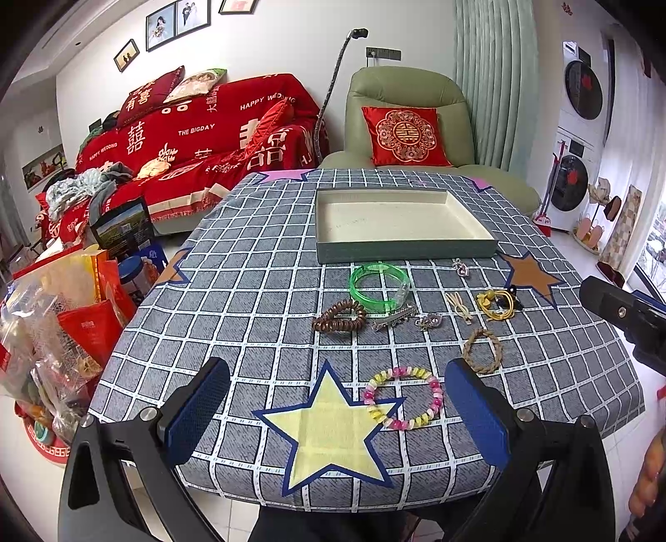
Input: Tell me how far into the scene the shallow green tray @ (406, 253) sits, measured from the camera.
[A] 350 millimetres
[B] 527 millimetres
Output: [A]
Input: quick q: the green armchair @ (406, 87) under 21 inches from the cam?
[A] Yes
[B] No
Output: [B]
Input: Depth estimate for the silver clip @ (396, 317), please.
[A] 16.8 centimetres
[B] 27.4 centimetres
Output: [B]
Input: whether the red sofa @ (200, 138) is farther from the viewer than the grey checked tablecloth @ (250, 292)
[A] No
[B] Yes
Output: [B]
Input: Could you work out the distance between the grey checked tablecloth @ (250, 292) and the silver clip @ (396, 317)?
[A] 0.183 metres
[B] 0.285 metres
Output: [A]
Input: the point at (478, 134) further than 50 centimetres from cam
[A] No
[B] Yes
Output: [B]
